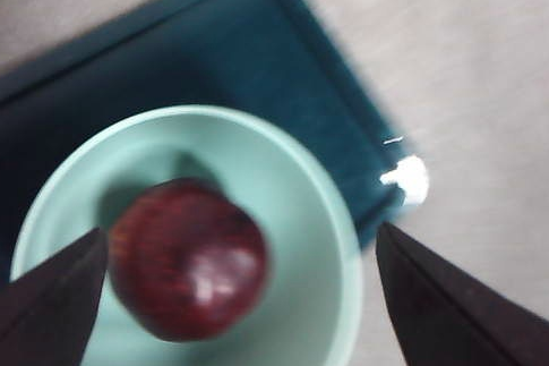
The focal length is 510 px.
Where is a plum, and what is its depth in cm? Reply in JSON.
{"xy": [188, 257], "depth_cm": 17.7}
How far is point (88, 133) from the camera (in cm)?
23.4
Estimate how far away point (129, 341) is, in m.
0.218
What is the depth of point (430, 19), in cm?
32.0
